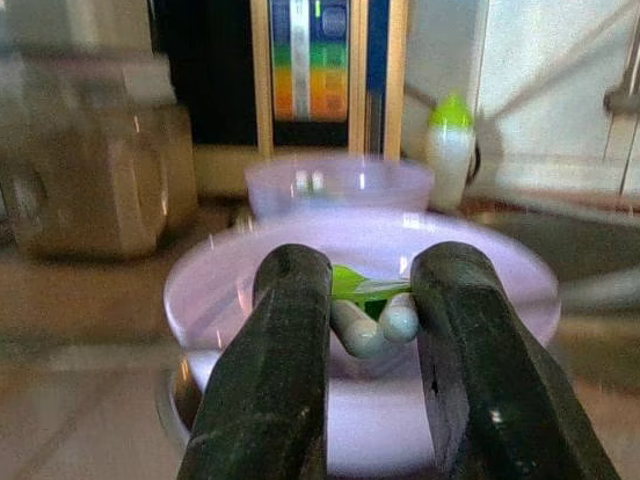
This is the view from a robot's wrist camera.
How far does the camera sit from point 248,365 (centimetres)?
6.2 centimetres
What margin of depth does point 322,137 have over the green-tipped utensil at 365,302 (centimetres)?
33.7 centimetres
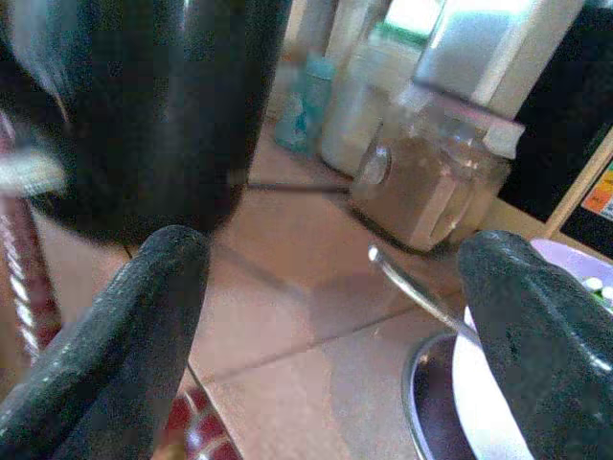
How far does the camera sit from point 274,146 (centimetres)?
53.5 centimetres
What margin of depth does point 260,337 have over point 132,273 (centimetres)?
15.2 centimetres
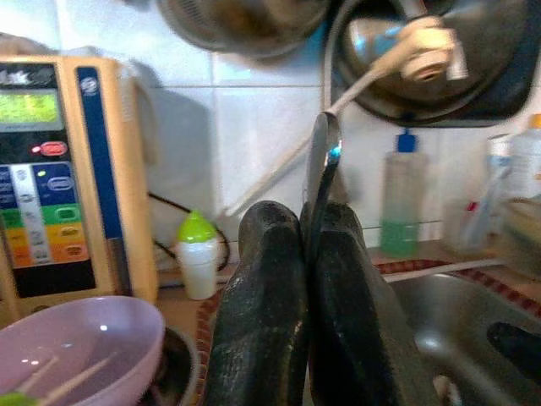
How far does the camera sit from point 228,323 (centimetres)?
6.1 centimetres
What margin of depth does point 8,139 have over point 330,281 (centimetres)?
23.2 centimetres
